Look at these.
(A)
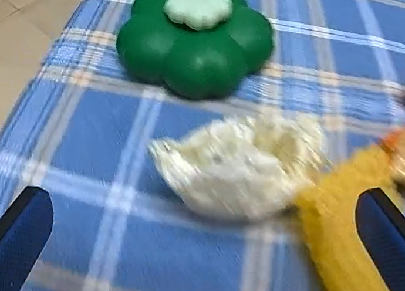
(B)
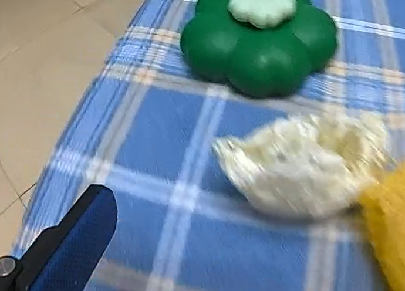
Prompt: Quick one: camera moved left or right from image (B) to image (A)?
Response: Right

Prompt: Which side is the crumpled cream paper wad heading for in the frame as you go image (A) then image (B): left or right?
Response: Right

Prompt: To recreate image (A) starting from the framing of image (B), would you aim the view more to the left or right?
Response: Right

